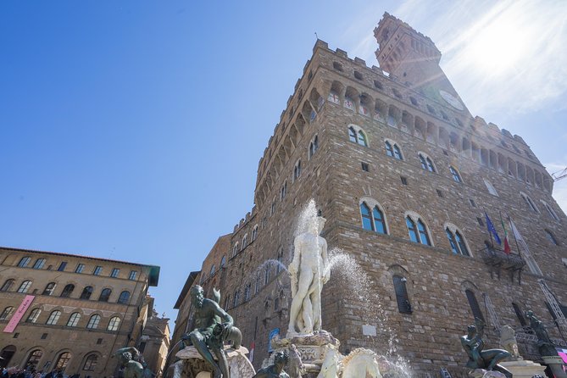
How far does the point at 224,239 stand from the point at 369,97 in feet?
61.9

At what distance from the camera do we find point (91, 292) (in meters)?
25.2

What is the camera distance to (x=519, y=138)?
72.1ft

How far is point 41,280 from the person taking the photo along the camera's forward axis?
81.9 ft

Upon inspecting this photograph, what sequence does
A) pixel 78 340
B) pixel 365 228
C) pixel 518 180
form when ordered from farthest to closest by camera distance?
pixel 78 340
pixel 518 180
pixel 365 228

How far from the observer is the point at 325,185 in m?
11.0

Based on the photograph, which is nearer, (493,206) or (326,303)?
(326,303)

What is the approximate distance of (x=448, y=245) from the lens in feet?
37.8

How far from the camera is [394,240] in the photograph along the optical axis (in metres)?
10.2

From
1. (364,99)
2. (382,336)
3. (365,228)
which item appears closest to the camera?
(382,336)

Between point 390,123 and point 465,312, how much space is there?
9.29m

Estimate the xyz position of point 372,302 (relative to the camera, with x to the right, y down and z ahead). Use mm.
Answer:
(2545, 3261, 8359)

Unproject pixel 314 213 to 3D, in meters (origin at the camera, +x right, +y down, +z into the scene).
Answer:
(1.16, 0.92, 11.10)

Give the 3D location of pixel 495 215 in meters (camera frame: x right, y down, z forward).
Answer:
(10.74, 1.35, 14.82)

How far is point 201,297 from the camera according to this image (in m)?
3.82

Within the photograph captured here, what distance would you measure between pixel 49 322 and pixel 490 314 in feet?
96.3

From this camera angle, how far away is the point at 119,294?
25766 millimetres

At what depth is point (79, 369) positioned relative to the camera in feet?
70.0

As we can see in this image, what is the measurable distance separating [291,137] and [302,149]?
1841 millimetres

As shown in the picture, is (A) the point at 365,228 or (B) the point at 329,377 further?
(A) the point at 365,228

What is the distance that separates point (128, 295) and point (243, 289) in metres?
14.1

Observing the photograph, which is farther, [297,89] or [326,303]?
[297,89]

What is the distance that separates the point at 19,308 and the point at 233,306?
18.1 m
